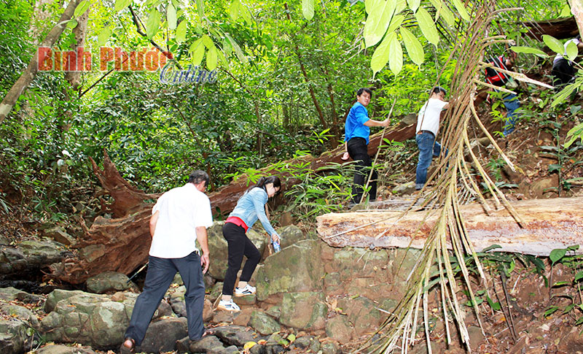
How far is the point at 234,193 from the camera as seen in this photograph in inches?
279

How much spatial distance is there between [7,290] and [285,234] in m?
4.44

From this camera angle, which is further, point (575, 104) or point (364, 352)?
point (575, 104)

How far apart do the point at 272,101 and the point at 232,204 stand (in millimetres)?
3565

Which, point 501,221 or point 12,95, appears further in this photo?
point 12,95

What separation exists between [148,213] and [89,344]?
96.2 inches

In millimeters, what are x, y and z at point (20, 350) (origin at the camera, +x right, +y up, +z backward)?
(-2834, -1816, -4016)

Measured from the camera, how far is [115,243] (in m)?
6.26

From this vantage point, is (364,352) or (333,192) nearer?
(364,352)

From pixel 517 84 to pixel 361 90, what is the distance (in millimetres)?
2701

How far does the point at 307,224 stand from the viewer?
6.34m

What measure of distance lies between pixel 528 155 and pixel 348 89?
455cm

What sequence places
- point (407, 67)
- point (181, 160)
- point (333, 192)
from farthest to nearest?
1. point (181, 160)
2. point (407, 67)
3. point (333, 192)

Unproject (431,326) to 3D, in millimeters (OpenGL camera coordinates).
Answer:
(1377, -1474, -3785)

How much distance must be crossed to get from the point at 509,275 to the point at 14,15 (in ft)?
31.5

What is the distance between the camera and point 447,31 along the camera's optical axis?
230cm

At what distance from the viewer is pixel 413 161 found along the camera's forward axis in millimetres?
8688

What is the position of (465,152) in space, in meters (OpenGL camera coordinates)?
(3.16, 0.44, -6.98)

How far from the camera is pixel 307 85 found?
28.9 ft

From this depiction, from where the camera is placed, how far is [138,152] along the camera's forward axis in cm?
845

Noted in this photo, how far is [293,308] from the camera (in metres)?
4.61

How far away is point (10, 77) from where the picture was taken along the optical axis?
7.90 m

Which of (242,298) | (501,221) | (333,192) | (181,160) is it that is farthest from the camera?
(181,160)
